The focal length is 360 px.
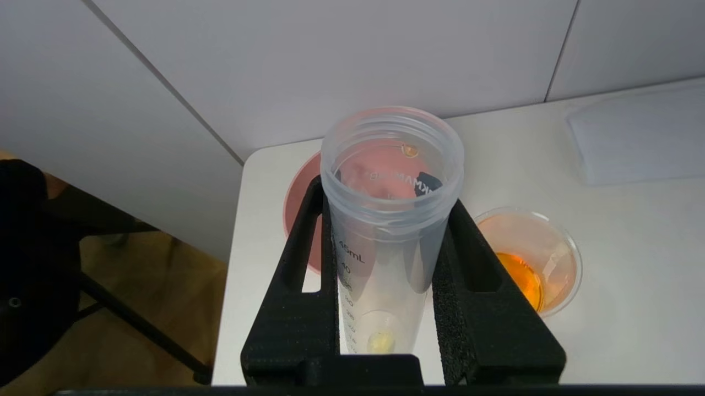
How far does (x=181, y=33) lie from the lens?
0.32 m

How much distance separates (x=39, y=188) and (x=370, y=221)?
0.94 m

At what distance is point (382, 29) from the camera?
32.3 cm

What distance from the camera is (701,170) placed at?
1.109ft

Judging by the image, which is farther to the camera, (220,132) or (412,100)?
(220,132)

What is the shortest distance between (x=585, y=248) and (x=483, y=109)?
7.54 inches

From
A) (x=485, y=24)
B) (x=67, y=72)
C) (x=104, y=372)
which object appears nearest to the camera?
(x=485, y=24)

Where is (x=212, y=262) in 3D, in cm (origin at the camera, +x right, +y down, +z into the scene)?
(-50.5, 24.9, 131.1)

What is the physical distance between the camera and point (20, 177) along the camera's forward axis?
72.6cm

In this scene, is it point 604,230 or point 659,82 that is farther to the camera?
point 659,82

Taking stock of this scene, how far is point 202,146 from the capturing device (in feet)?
1.59

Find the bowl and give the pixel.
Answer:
(291,212)

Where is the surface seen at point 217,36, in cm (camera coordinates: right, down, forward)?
(-12.0, -14.6, 32.4)

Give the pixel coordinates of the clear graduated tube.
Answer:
[386, 264]

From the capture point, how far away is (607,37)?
33.9 centimetres

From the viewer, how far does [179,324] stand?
1.23m

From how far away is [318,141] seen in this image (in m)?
0.47

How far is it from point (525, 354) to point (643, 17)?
1.303 feet

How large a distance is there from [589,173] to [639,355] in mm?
171
